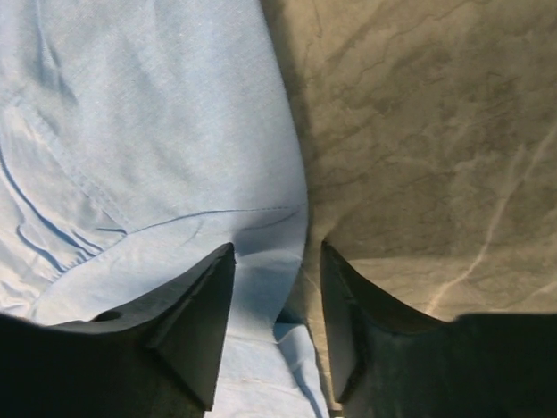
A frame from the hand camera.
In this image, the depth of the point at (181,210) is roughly 14.8 centimetres.
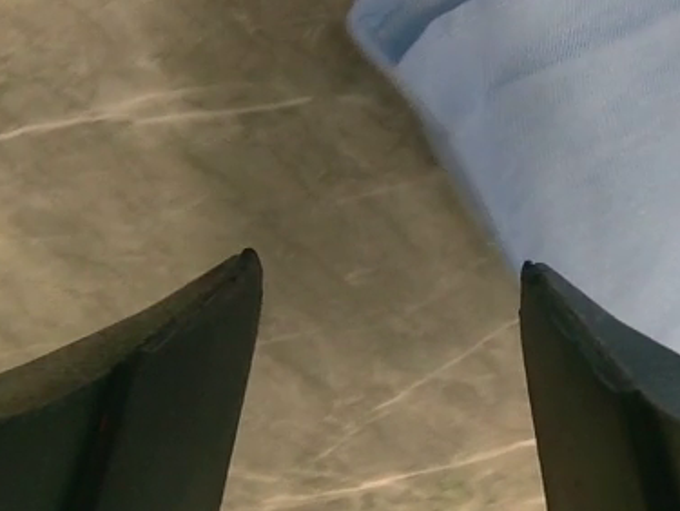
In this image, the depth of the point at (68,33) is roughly 14.0 centimetres.
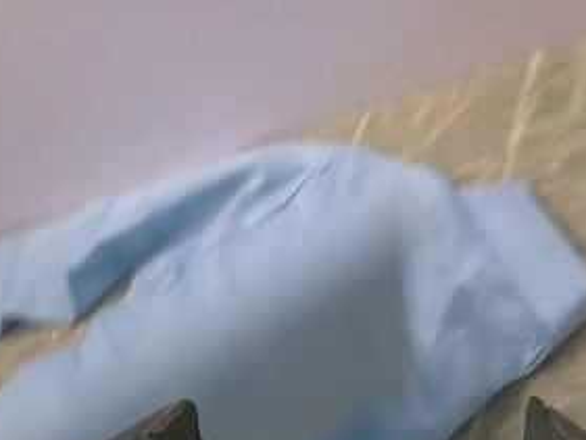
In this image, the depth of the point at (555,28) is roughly 64.6 centimetres.
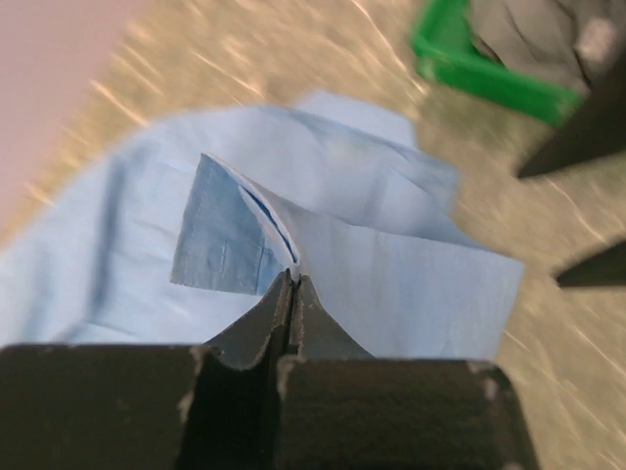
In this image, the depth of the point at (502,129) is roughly 42.7 centimetres.
